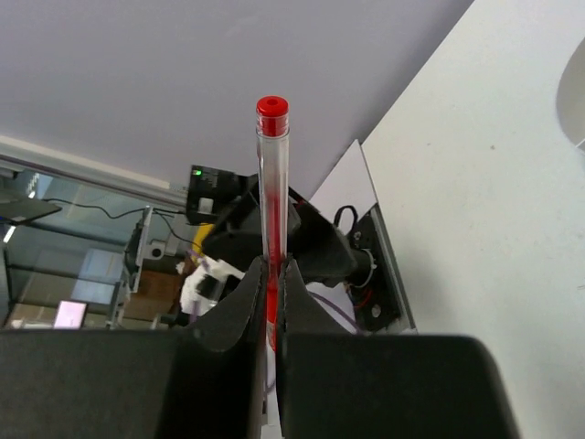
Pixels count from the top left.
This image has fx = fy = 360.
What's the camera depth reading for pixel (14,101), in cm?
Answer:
66.3 centimetres.
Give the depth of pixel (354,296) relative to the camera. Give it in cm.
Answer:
61.6 centimetres.
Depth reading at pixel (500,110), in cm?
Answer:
45.4 centimetres.
